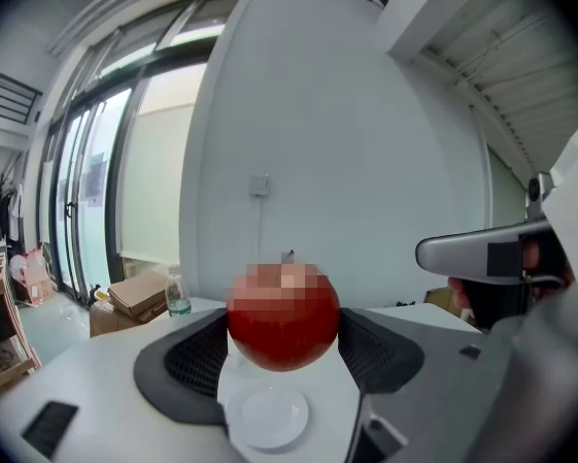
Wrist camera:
the spot at pixel (223, 119) camera range:
619 mm
the spot at pixel (382, 300) depth from viewpoint:
734 mm
the spot at pixel (204, 118) camera range:
598 mm
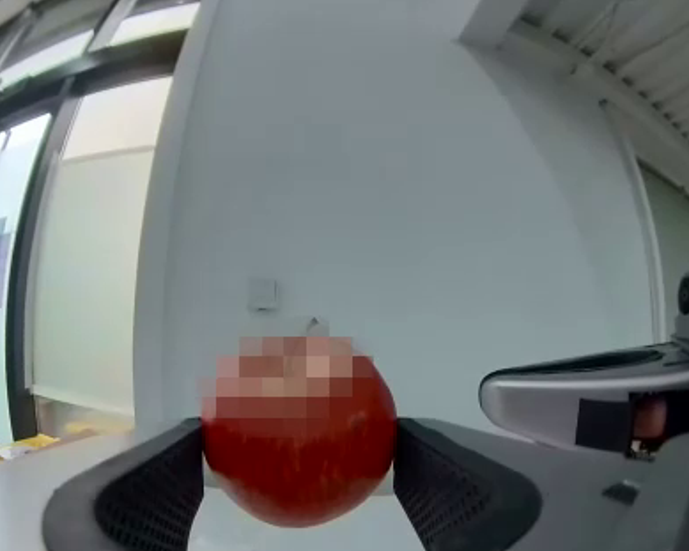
the spot at pixel (98, 399) camera range:
788 mm
the spot at pixel (440, 170) depth from viewpoint:
843 mm
the spot at pixel (160, 206) camera range:
649 mm
